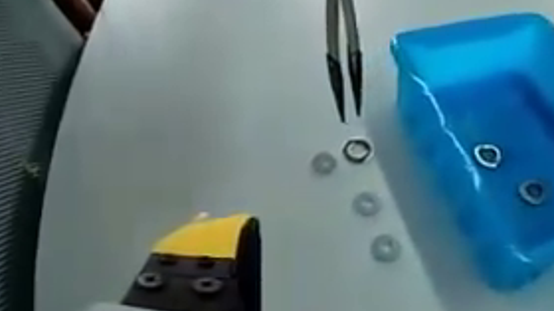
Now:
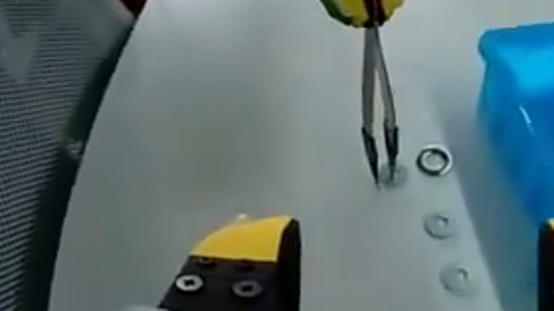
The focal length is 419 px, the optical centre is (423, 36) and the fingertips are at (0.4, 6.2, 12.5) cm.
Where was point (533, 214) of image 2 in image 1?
[447, 191]
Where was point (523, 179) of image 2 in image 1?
[436, 161]
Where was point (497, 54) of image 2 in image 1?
[408, 54]
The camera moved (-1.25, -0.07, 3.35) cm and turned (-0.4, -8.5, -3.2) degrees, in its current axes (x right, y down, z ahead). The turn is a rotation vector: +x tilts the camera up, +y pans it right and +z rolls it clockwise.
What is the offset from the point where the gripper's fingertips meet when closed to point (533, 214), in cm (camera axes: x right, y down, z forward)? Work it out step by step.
Match in image 1: (447, 191)
Lens distortion: too large to triangulate
Depth by eye: about 19.0 cm
Right of the camera: about 5.4 cm
Down from the camera: about 8.8 cm
From the fingertips = (right, down, depth) - fingertips = (5.4, 8.8, 19.0) - (0.4, 6.2, 12.5) = (5.0, 2.6, 6.5) cm
Between the fingers? no
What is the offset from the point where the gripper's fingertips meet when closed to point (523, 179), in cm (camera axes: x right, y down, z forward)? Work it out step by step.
Match in image 1: (436, 161)
Lens distortion: too large to triangulate
Depth by eye: about 19.8 cm
Right of the camera: about 5.0 cm
Down from the camera: about 7.1 cm
From the fingertips = (right, down, depth) - fingertips = (5.0, 7.1, 19.8) - (0.4, 6.2, 12.5) = (4.6, 0.9, 7.3) cm
Between the fingers? no
